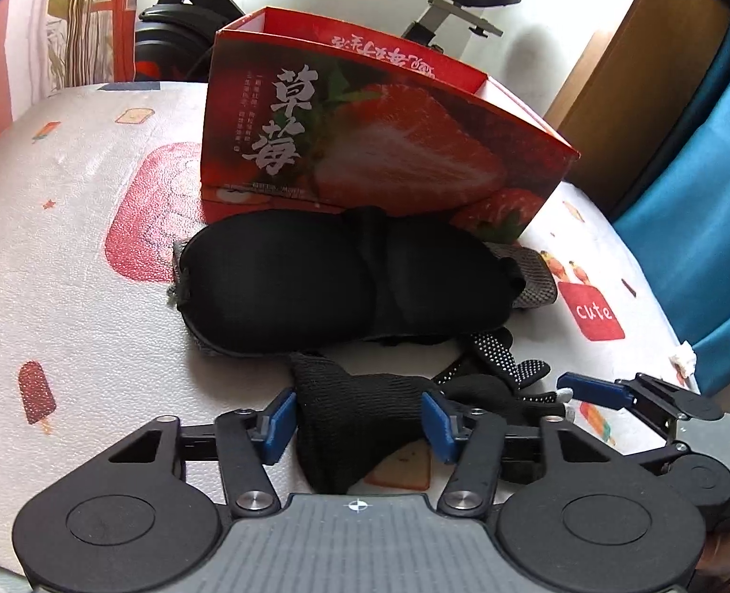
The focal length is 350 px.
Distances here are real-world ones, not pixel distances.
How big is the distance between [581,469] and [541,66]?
2.878ft

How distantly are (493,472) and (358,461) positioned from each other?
88 mm

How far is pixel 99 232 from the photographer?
0.193 metres

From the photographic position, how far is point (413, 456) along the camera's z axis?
177 mm

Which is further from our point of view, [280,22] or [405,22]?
[405,22]

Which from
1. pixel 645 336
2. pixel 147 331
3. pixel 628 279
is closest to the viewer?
pixel 147 331

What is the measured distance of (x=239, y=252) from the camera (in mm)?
177

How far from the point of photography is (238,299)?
162 millimetres

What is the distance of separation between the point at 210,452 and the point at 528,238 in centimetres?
39.0

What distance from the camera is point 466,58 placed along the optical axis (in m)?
0.922

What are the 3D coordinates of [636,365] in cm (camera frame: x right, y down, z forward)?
(30.6, 7.3, 30.5)

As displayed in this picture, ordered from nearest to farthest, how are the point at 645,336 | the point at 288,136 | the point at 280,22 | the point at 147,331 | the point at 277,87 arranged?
1. the point at 147,331
2. the point at 277,87
3. the point at 288,136
4. the point at 280,22
5. the point at 645,336

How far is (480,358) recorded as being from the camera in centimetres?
21.4

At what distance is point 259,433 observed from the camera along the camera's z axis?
0.305 feet

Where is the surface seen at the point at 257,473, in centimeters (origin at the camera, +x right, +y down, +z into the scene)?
(-2.3, 3.8, 6.7)

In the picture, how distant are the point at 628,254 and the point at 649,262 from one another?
0.045 m

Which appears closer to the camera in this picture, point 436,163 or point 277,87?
point 277,87

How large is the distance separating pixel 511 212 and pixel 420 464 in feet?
0.788

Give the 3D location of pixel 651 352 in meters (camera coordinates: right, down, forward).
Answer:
(0.367, 0.067, 0.337)

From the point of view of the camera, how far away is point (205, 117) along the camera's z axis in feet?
0.681

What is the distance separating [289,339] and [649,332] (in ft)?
1.547

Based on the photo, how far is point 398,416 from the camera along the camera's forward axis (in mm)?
148

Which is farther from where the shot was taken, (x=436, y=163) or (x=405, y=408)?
(x=436, y=163)
